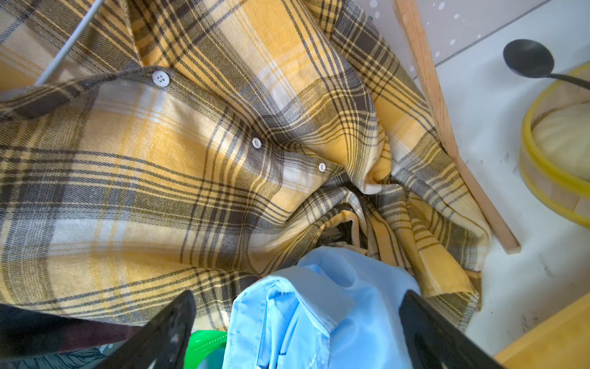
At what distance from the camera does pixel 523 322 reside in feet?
0.67

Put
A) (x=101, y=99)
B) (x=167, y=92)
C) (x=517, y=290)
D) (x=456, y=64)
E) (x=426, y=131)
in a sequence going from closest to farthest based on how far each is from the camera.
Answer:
(x=101, y=99) < (x=167, y=92) < (x=517, y=290) < (x=426, y=131) < (x=456, y=64)

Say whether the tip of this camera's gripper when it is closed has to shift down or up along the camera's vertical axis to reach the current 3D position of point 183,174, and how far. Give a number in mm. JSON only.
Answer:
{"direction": "up", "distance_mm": 58}

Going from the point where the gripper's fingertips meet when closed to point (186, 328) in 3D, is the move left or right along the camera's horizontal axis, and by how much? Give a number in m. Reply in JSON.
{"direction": "left", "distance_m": 0.047}

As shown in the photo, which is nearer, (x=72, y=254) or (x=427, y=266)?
(x=72, y=254)

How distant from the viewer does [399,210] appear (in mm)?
299

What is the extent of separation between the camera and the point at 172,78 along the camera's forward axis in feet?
0.60

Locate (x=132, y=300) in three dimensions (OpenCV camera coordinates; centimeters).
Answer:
(-14.4, 9.7, 18.2)

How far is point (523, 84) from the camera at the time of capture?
0.30m

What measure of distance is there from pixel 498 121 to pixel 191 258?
1.481 ft

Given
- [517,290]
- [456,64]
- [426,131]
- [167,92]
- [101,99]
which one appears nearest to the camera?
[101,99]

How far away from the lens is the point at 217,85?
0.20 metres

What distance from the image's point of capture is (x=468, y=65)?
14.80 inches

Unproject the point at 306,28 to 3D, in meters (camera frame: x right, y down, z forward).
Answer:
(0.011, -0.145, 0.208)

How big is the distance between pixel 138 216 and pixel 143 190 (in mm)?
25

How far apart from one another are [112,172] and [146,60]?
0.09 metres

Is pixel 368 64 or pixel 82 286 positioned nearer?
pixel 82 286

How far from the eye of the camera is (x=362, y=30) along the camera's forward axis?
243 millimetres

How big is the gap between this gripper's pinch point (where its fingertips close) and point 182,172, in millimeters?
172

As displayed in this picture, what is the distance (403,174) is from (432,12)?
320 millimetres

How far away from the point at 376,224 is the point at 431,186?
0.09 m

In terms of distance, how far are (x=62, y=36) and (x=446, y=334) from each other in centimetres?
27.6

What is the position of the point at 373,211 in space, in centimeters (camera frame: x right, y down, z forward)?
(12.3, 4.2, 32.5)

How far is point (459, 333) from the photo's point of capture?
0.212ft

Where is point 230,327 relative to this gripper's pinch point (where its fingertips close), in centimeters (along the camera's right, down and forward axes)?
(-5.5, 6.4, 7.9)

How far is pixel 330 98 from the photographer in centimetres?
26.3

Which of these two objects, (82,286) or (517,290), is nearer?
(82,286)
